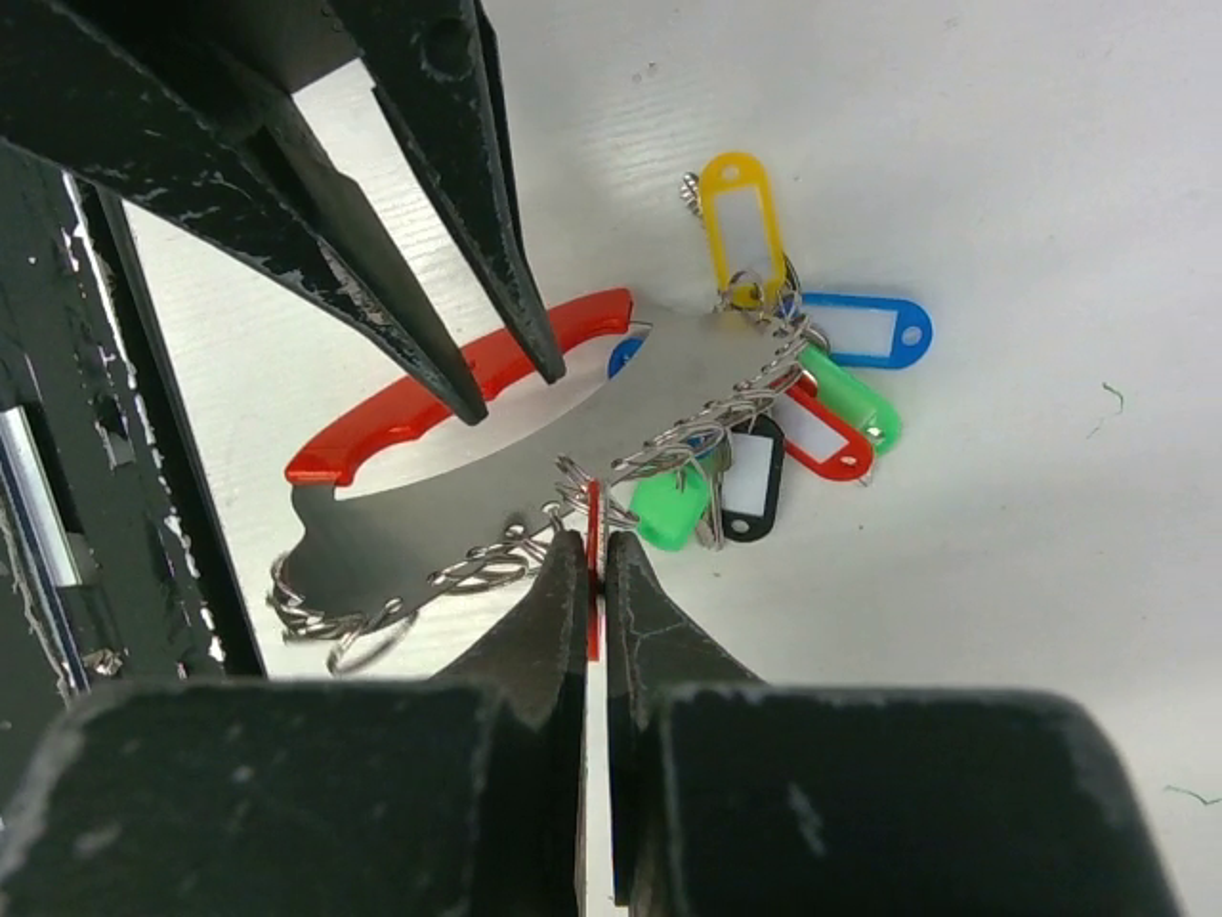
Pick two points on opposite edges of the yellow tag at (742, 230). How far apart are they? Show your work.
Actual size ≈ 2.2 cm
Opposite edges: (709, 238), (779, 223)
Apparent size = √((779 − 709)² + (238 − 223)²) = 72 px
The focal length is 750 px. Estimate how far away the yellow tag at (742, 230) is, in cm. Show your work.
Depth = focal length × actual size / apparent size = 750 × 2.2 / 72 = 22.9 cm
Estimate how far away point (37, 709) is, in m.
0.29
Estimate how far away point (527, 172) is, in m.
0.24
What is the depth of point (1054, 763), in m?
0.03
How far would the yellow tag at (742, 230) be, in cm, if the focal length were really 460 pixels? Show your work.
Depth = focal length × actual size / apparent size = 460 × 2.2 / 72 = 14.1 cm
